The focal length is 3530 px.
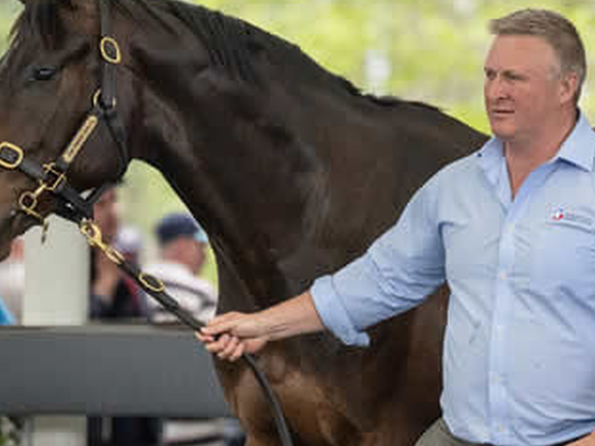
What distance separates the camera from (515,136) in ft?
22.6

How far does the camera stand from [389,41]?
42176 millimetres

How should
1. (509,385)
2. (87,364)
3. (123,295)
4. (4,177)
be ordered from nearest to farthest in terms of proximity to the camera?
(509,385), (4,177), (87,364), (123,295)

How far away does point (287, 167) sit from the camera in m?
8.96

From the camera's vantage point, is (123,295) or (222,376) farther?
(123,295)

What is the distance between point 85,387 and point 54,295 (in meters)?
0.96

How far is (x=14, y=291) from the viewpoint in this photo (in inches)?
1522

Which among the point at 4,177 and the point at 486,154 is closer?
the point at 486,154

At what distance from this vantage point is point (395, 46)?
42050mm

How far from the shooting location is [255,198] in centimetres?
890

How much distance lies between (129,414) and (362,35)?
98.9 feet

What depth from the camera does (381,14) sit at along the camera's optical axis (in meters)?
42.1

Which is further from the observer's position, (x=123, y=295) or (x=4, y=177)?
(x=123, y=295)

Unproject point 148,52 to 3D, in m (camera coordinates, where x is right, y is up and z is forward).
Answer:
(-0.37, 0.43, 8.86)

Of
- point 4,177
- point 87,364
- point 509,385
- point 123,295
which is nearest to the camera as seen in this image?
point 509,385

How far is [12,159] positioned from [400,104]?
1.33 meters

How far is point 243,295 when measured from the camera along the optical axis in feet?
29.3

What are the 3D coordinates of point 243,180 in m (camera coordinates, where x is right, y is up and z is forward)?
(-0.13, 0.11, 8.90)

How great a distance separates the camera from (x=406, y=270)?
24.3ft

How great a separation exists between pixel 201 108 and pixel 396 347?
798 mm

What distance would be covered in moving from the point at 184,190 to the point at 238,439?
755 centimetres

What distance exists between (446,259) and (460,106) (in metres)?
35.9

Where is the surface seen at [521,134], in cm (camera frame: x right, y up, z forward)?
(44, 17, 686)
